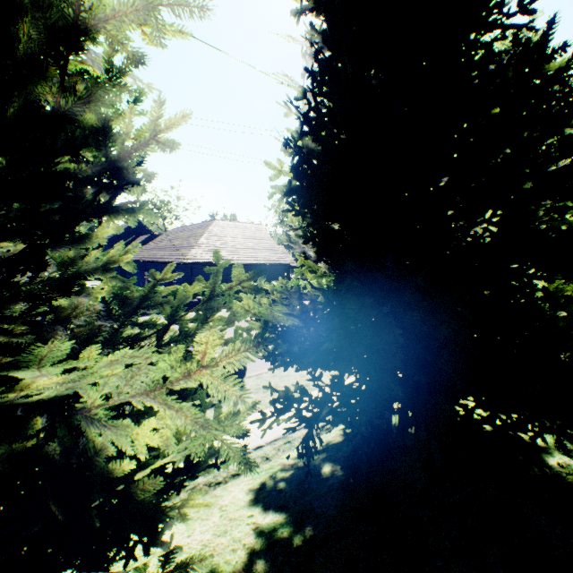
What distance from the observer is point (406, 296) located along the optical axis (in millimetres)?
3047

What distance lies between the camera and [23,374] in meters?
0.93

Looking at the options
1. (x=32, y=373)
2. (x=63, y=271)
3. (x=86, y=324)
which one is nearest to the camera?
(x=32, y=373)

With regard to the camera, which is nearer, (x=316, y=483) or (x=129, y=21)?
(x=129, y=21)

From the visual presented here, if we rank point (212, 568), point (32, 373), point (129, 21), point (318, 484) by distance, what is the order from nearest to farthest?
point (32, 373)
point (129, 21)
point (212, 568)
point (318, 484)

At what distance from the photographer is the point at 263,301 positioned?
5.14 m

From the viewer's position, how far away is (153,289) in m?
2.13

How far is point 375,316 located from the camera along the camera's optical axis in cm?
364

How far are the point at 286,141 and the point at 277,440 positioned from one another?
5577 millimetres

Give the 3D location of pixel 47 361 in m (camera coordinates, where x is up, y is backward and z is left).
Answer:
(-0.23, -0.90, 0.75)

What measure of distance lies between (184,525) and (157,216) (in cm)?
426

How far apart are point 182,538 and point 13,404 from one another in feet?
12.4

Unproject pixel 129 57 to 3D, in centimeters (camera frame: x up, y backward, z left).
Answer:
(109, -137, 75)

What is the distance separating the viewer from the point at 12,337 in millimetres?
2240

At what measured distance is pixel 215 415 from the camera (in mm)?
2330

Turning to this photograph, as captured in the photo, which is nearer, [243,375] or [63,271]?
[63,271]

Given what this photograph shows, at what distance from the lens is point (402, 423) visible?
3805 millimetres

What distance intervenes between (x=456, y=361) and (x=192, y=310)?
3.53 m

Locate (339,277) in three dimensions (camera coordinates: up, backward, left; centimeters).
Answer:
(16, -535, -99)

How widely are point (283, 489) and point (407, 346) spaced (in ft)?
9.46

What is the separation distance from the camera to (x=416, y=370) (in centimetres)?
358

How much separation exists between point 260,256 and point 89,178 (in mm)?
26193

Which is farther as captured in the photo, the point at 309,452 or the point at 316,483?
the point at 316,483
